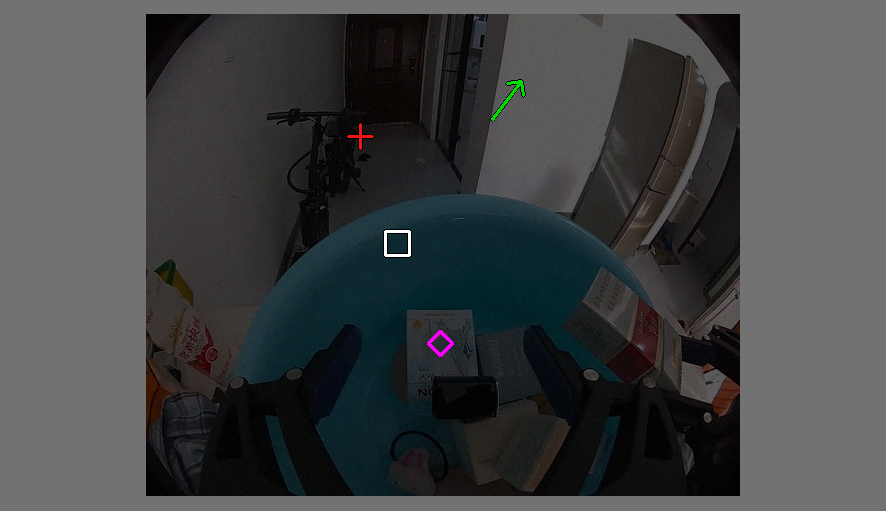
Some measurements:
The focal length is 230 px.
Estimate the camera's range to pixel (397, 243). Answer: 14.1 centimetres.
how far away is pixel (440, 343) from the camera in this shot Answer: 17.4 centimetres.
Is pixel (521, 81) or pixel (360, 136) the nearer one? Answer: Pixel (521, 81).
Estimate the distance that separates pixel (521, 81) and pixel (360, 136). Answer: 259.7 centimetres.
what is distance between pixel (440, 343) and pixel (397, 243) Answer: 8.7 centimetres.
